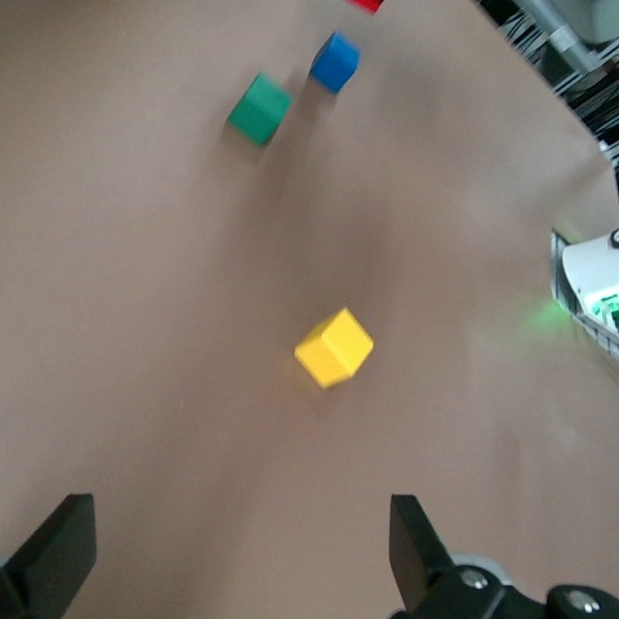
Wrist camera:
Q1. Is the blue cube at <333, 67>'s width under 100 mm?
A1. Yes.

Q2. I'd like the distance from the camera to the blue cube at <333, 67>. I need it in millimetres. Reply in plain English.
A2. Along the camera's viewing axis, the blue cube at <333, 67> is 693 mm out.

